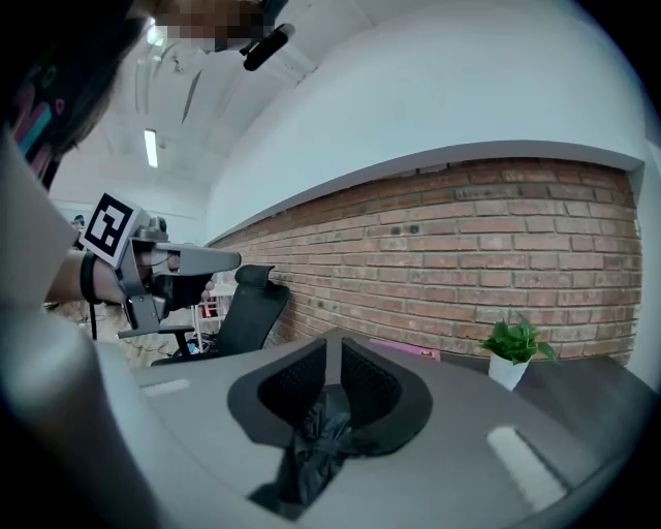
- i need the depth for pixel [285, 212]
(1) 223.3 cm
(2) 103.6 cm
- 2
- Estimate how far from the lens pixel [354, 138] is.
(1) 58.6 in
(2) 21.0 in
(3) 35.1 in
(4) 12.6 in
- 2
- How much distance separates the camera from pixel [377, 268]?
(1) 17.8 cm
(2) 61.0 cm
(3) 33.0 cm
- 2
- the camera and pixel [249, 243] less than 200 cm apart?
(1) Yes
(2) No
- 1
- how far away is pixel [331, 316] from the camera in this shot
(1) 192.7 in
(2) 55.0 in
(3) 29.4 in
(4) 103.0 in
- 3
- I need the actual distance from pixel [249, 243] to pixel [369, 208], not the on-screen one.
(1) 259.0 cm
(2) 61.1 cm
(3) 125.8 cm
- 3
